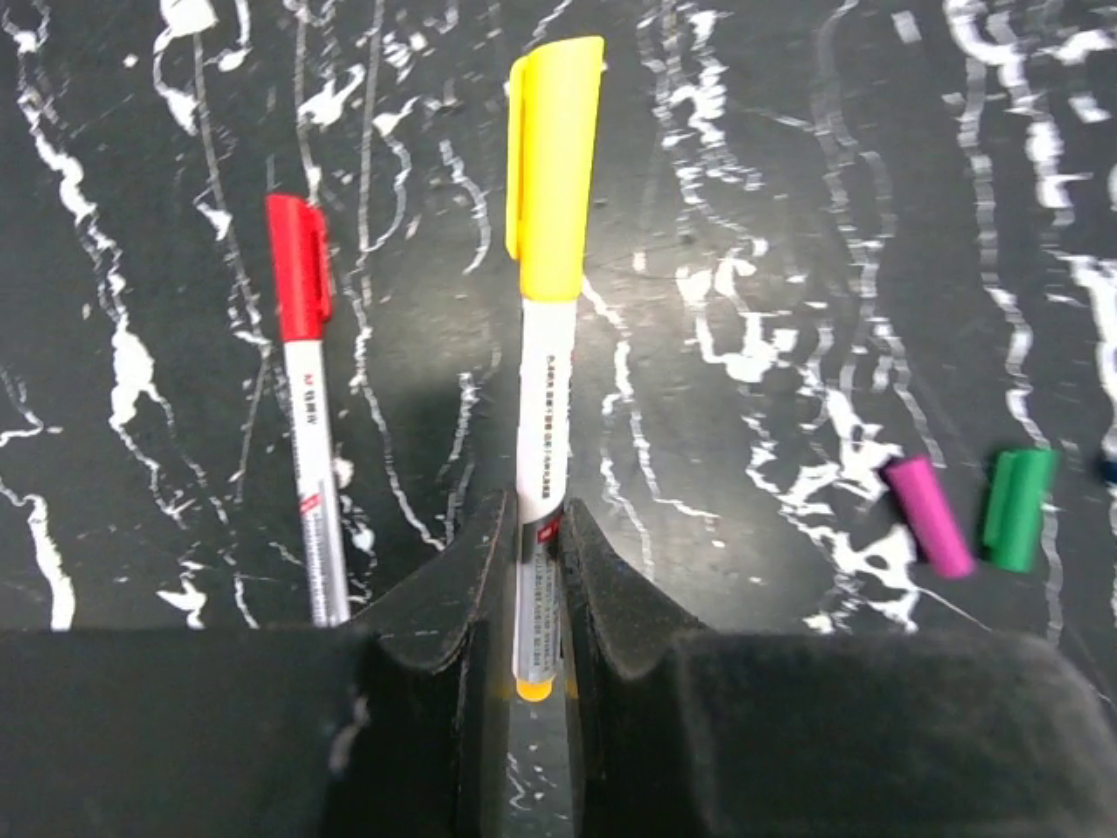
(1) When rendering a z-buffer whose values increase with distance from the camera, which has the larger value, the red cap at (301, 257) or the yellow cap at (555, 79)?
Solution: The red cap
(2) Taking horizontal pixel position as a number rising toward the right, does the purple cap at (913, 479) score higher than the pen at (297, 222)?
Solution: Yes
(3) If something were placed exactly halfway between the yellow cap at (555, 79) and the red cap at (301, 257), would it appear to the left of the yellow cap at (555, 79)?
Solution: Yes
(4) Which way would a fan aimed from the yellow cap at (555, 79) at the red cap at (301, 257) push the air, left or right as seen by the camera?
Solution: Left
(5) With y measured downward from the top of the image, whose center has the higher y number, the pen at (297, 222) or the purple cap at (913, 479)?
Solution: The purple cap
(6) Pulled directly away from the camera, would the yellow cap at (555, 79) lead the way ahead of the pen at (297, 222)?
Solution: No
